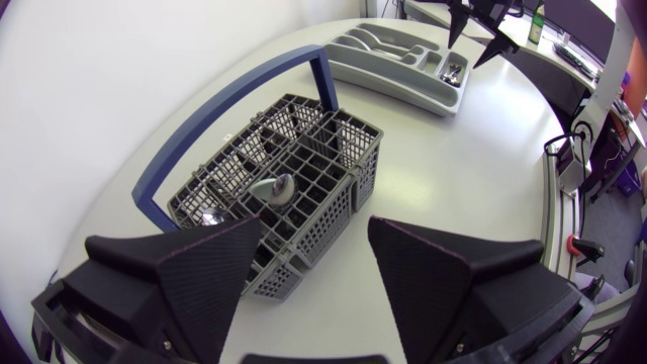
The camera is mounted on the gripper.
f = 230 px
The distance of the bench at pixel <435, 152> from the surface at <296, 52> is about 28.8 centimetres.
Relative to the camera, the surface at <296, 52> sits at a depth of 18.5 centimetres.
Relative to the camera, the bench at pixel <435, 152> sits at a depth of 35.2 centimetres.
The camera sees the surface at <277, 118> at a depth of 29.6 centimetres.
The picture puts the surface at <434, 116> at a depth of 40.0 centimetres.
